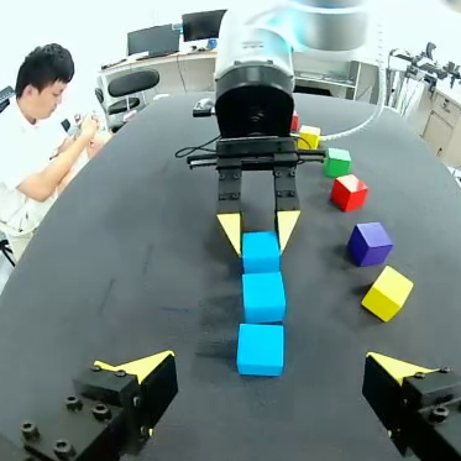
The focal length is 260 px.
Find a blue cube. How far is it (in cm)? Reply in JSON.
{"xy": [261, 342], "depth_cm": 17.1}
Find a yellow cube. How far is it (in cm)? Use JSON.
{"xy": [389, 289], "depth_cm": 19.9}
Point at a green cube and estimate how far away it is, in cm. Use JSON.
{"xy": [338, 157], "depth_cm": 32.4}
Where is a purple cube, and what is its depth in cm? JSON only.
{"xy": [371, 244], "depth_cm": 22.9}
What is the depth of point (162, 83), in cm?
215.9
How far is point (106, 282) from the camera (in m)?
0.224
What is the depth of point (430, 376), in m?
0.069
